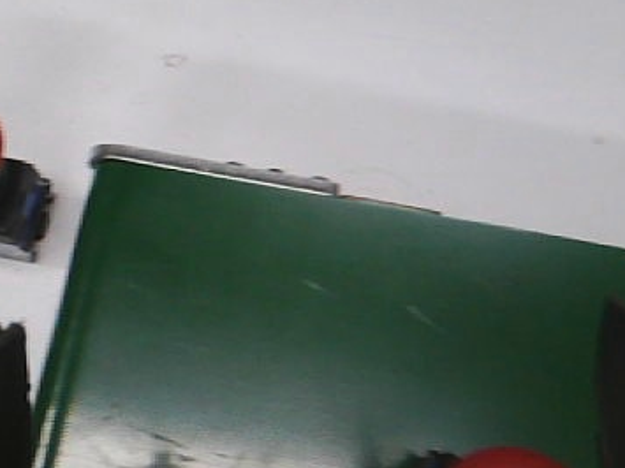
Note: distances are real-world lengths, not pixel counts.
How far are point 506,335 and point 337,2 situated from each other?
17.8cm

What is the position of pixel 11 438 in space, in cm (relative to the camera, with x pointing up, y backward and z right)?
(-2.3, -10.1, -3.4)

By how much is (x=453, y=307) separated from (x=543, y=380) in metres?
0.03

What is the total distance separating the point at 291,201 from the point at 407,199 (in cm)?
8.7

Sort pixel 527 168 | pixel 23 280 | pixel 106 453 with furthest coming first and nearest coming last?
pixel 527 168
pixel 23 280
pixel 106 453

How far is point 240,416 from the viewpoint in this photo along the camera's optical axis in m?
0.25

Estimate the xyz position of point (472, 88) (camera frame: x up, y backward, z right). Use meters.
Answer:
(0.062, -0.363, 0.068)

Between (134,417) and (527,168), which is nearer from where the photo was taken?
(134,417)

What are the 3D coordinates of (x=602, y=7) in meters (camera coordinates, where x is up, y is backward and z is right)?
(0.101, -0.380, 0.129)

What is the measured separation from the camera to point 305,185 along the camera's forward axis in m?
0.27

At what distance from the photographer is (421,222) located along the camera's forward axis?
0.891 feet

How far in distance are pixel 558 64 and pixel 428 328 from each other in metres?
0.16

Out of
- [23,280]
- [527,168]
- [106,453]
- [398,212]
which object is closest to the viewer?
[106,453]

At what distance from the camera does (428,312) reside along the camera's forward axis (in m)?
0.26

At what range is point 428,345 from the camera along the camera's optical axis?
0.26 meters

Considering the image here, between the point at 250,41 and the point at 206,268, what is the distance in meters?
0.14

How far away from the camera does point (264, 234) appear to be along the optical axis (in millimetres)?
267

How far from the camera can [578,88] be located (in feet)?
1.20

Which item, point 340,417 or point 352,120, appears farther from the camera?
point 352,120

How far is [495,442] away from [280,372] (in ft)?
0.21

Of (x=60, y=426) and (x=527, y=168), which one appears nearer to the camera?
(x=60, y=426)

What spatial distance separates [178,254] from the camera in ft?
0.87

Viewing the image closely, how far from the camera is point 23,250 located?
0.31 metres
